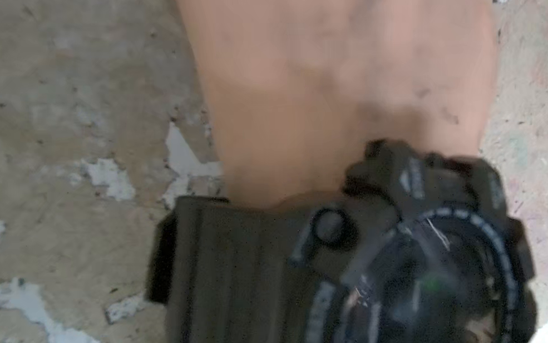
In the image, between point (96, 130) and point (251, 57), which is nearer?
point (251, 57)

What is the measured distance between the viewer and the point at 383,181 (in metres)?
0.06

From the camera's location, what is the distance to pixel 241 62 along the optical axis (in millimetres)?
79

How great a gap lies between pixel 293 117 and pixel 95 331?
0.09 m

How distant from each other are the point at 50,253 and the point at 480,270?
0.370ft

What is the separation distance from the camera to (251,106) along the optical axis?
0.08 m

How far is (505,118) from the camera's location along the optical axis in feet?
0.42

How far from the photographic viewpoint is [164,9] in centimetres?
12.0

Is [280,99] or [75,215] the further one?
[75,215]

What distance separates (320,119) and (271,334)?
0.04 metres

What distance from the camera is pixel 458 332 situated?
6.1cm

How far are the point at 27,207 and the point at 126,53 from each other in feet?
0.15

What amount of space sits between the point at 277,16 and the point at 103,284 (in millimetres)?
88

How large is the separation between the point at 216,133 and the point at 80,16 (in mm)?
58

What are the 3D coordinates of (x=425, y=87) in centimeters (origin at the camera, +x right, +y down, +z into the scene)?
(3.3, -1.7, 7.8)

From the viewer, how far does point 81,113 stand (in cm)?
12.0

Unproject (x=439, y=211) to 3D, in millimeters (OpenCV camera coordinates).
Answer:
(27, 6, 56)

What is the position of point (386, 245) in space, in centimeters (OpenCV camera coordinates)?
(1.7, 1.1, 5.5)

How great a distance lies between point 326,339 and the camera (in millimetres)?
52

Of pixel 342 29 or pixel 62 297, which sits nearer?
pixel 342 29

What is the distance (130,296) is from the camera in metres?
0.12
